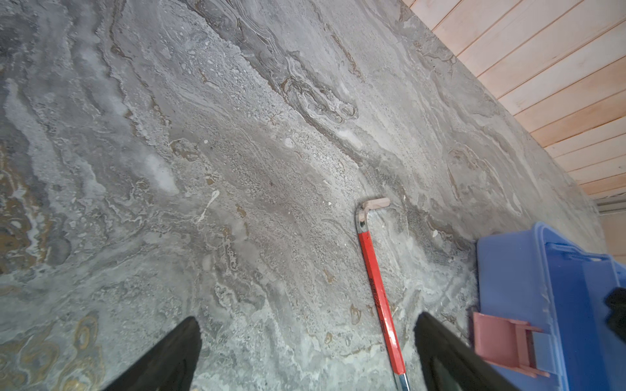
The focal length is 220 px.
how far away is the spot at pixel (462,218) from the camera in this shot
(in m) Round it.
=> The depth is 0.32m.
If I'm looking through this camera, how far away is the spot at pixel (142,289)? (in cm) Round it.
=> The depth is 15cm.
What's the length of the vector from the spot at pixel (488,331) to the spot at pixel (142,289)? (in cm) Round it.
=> roughly 35cm
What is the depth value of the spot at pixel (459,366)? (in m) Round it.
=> 0.07m from the camera.
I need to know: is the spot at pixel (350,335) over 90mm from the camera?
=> Yes.
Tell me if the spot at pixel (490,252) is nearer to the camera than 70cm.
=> Yes.
